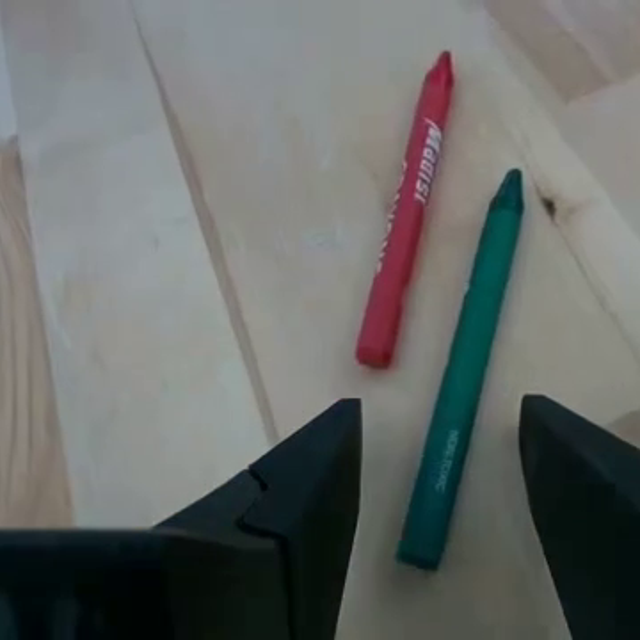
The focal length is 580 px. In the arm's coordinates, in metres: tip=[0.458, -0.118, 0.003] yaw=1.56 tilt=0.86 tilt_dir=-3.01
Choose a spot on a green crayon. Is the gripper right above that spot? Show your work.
Green crayon: at (464, 374)
Spot straight below the gripper: (444, 426)
Offset right in the image ≈ 0.005 m
Offset up in the image ≈ 0.010 m
Image right, in the arm's axes = (cos(yaw), sin(yaw)) = (cos(1.56), sin(1.56)) = (0.011, 1.000)
Image up, in the arm's axes = (-sin(yaw), cos(yaw)) = (-1.000, 0.011)
Move = offset right × image right + offset up × image up = 0.005 × (0.011, 1.000) + 0.010 × (-1.000, 0.011) = (-0.010, 0.005) m
Goal = tip + move = (0.458, -0.118) + (-0.010, 0.005) = (0.448, -0.113) m
Length of the move = √((-0.010)² + 0.005²) = 0.011 m
Lined up (within 0.02 m)? 0.011 < 0.02, so yes
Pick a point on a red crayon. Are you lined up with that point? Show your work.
Red crayon: at (402, 219)
Spot straight below the gripper: (444, 426)
Offset right in the image ≈ -0.007 m
Offset up in the image ≈ 0.047 m
Image right, in the arm's axes = (cos(yaw), sin(yaw)) = (cos(1.56), sin(1.56)) = (0.011, 1.000)
Image up, in the arm's axes = (-sin(yaw), cos(yaw)) = (-1.000, 0.011)
Move = offset right × image right + offset up × image up = -0.007 × (0.011, 1.000) + 0.047 × (-1.000, 0.011) = (-0.047, -0.006) m
Goal = tip + move = (0.458, -0.118) + (-0.047, -0.006) = (0.411, -0.124) m
Length of the move = √((-0.047)² + (-0.006)²) = 0.047 m
Lined up (within 0.02 m)? 0.047 ≥ 0.02, so no
